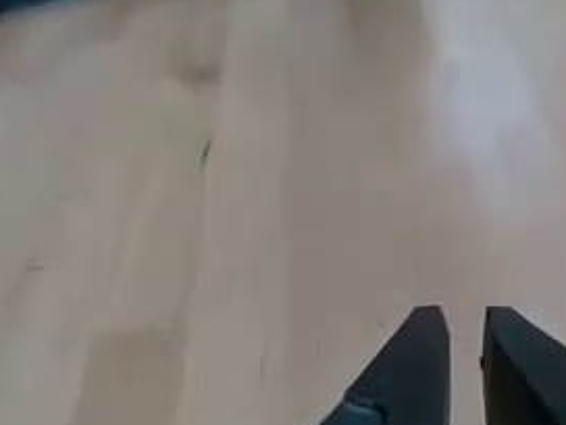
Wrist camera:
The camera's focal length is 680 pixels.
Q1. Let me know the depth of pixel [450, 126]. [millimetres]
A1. About 360 millimetres from the camera.

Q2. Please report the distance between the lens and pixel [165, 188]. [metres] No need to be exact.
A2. Looks like 0.39 metres.

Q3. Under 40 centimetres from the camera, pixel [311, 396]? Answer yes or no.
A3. yes

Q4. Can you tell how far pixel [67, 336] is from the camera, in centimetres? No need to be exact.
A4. Somewhere near 33 centimetres.

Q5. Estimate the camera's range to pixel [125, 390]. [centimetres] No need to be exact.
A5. Maybe 30 centimetres.

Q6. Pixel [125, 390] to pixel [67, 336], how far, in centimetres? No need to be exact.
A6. About 5 centimetres, straight-line.

